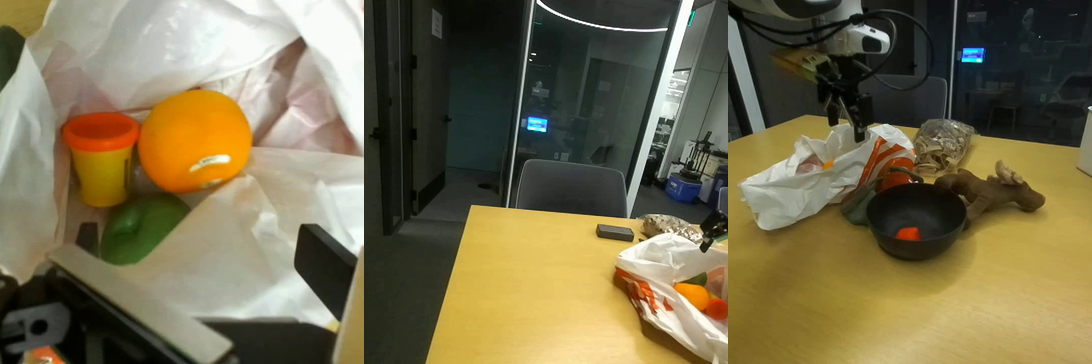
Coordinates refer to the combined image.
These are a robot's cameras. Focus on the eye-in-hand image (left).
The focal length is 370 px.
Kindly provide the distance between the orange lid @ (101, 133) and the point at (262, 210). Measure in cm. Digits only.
11.2
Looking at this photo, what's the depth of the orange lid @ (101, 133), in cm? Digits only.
24.2
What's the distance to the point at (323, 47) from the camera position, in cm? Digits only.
23.1
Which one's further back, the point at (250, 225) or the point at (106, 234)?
point at (106, 234)
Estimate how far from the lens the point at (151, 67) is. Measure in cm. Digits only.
24.9
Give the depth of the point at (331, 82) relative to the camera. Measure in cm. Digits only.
24.6
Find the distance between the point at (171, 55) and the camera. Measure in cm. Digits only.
24.7
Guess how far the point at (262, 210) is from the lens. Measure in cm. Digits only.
23.0
